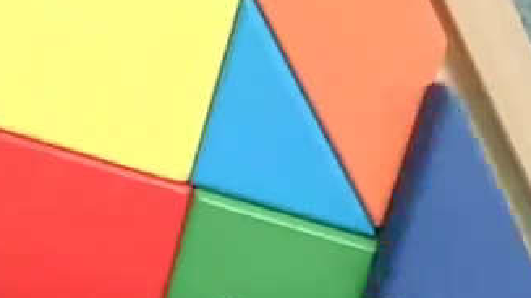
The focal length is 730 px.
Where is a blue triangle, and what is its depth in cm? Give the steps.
Pixel: (267, 156)
Opposite edges: (193, 173), (311, 112)
Size in the image = sqrt((311 - 193)^2 + (173 - 112)^2) = 133 px
True size: about 2.3 cm
Depth = focal length * true size / size in the image = 730 * 2.3 / 133 = 12.6 cm
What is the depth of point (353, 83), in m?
0.122
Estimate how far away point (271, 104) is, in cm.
12.2
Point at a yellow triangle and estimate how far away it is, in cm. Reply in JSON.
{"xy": [76, 34], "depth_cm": 11.8}
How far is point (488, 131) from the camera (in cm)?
12.9
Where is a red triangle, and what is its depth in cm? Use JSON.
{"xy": [47, 242], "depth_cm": 12.8}
